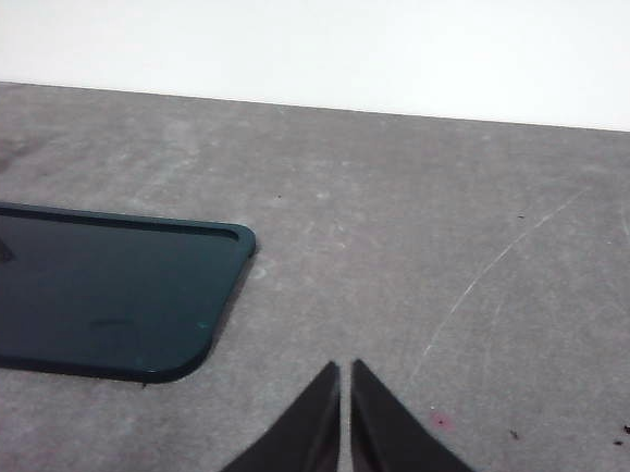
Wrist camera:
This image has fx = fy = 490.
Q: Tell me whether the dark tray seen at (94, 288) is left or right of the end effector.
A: Left.
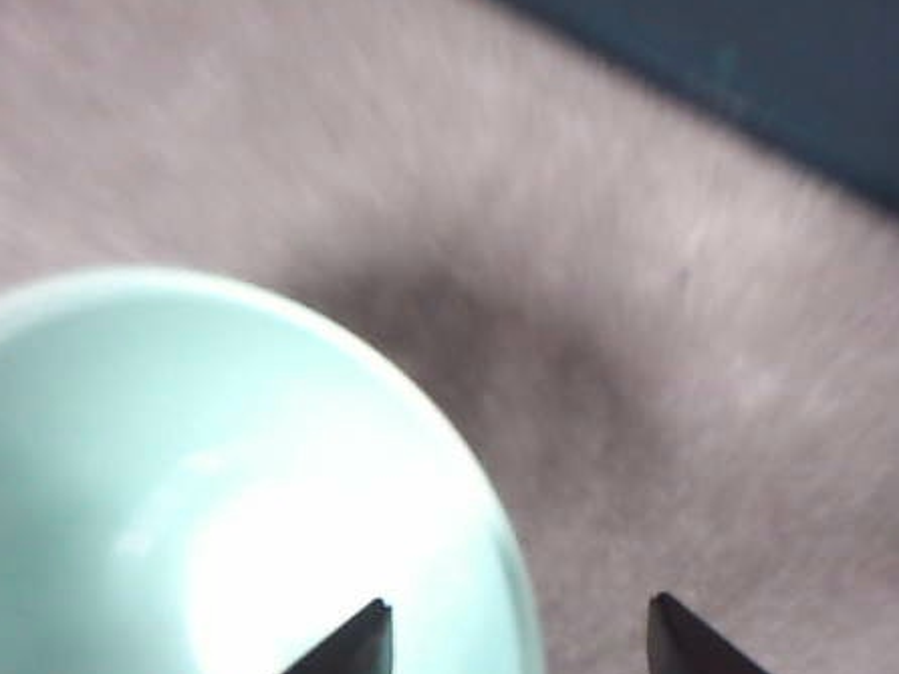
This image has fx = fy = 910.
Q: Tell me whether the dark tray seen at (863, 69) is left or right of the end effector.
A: Right.
